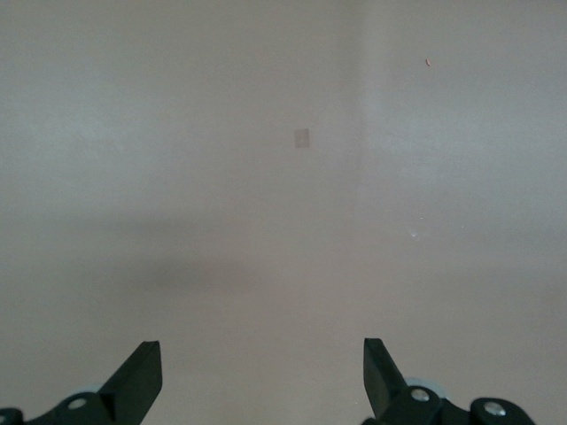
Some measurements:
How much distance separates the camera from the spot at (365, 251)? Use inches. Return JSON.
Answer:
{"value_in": 22.8}
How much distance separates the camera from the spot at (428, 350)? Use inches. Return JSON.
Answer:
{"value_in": 23.6}
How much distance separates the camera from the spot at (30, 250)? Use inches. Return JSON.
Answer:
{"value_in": 22.7}
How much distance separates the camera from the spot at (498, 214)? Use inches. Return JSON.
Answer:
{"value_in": 22.5}
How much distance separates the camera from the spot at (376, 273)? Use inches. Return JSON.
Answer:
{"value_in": 23.0}
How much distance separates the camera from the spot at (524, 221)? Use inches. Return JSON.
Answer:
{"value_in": 22.5}
